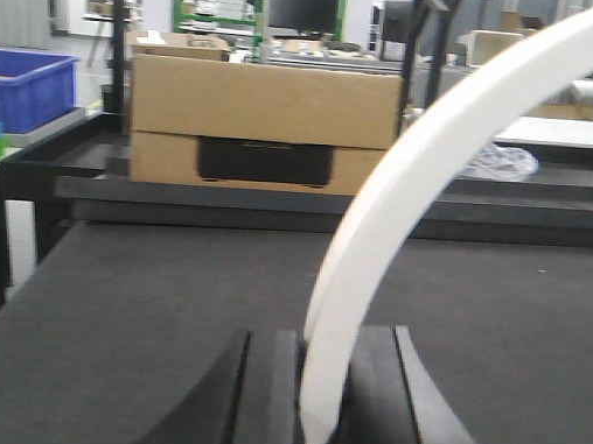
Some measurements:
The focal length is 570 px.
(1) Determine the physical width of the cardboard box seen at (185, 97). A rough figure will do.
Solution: 13 cm
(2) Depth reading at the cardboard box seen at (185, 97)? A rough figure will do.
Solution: 98 cm
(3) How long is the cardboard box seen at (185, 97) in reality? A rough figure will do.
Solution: 45 cm
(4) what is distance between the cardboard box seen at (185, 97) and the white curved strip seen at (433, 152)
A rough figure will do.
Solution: 93 cm
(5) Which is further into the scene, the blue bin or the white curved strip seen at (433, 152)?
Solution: the blue bin
